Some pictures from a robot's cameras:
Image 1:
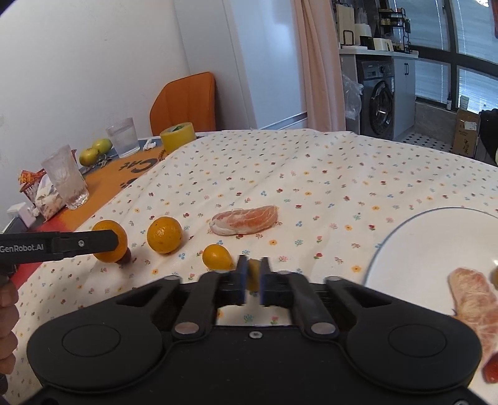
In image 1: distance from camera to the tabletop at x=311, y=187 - 0.288 metres.
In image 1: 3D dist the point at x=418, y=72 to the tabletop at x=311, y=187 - 2.650 metres.
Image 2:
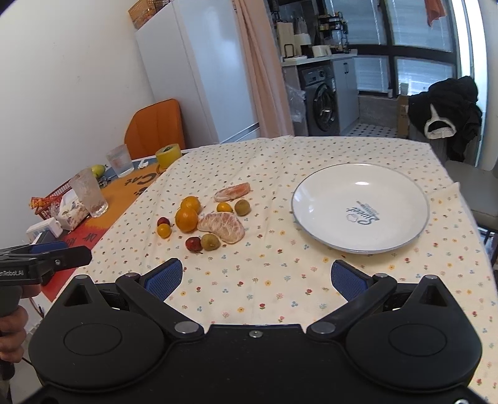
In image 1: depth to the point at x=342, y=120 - 1.154 metres.
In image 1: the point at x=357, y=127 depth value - 1.371 metres.
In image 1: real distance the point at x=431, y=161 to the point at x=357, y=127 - 1.234 metres.
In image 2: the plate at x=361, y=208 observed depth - 0.341 metres.
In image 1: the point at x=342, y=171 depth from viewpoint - 0.300 metres.
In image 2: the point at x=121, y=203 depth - 0.565 metres.
